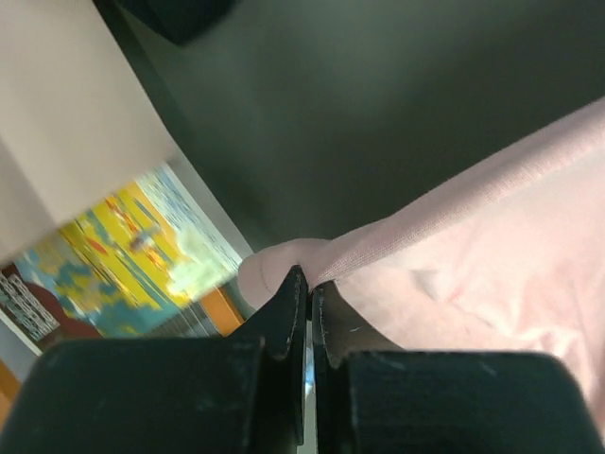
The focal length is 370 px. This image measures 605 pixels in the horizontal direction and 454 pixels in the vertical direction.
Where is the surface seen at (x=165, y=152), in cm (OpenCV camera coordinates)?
(-8.8, -4.7, 22.9)

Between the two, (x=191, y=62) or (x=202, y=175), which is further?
(x=202, y=175)

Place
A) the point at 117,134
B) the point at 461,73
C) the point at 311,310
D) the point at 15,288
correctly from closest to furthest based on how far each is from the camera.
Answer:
the point at 311,310 → the point at 117,134 → the point at 461,73 → the point at 15,288

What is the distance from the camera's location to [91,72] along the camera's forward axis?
0.221 meters

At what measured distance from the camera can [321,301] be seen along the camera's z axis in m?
0.103

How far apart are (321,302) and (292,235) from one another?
0.193 metres

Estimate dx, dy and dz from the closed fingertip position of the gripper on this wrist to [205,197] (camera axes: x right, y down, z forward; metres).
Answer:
(-0.071, -0.040, 0.105)

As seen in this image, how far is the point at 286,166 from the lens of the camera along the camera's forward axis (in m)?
0.279

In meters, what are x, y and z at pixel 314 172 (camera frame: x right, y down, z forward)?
(0.005, -0.041, 0.279)

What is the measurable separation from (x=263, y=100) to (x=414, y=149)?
4.54 inches

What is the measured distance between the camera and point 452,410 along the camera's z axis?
0.099 ft

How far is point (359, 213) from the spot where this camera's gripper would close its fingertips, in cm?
14.4

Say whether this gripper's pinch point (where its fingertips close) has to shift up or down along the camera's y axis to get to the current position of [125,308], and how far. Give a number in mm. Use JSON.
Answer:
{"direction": "down", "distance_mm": 41}

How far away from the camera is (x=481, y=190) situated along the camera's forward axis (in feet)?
0.395

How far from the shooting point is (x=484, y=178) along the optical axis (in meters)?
0.122

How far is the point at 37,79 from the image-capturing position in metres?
0.224

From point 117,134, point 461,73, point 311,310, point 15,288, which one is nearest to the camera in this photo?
point 311,310

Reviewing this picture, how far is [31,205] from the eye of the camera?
238 millimetres

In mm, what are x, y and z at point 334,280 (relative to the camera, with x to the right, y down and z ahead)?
(9, 18, 125)

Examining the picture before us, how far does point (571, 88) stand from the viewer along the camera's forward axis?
0.247 m

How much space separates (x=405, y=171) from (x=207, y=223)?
14.6 cm

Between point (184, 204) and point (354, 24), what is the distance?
6.54 inches

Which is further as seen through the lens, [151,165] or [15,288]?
[15,288]

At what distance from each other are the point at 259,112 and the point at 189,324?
17.9 cm

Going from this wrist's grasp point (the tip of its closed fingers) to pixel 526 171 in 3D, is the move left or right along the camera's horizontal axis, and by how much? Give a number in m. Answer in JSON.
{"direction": "right", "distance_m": 0.071}

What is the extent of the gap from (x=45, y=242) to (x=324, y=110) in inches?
8.73

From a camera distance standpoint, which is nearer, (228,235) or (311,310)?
(311,310)
